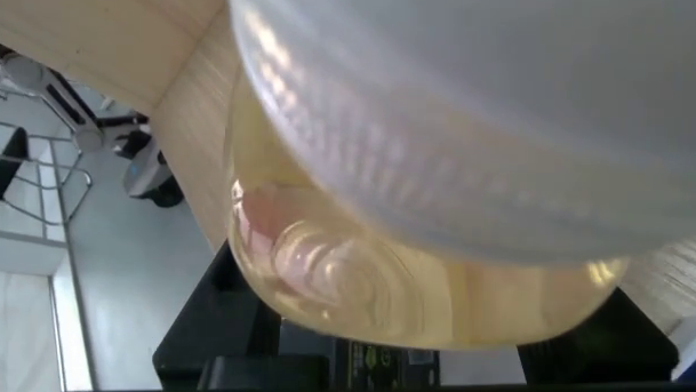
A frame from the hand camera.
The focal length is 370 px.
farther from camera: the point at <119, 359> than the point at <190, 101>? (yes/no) Yes.
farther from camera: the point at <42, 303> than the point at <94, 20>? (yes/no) Yes.
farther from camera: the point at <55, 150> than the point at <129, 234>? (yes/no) Yes.
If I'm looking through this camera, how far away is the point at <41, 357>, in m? 1.85
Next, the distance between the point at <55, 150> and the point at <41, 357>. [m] 1.41
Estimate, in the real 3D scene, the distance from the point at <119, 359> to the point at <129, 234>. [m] 0.59
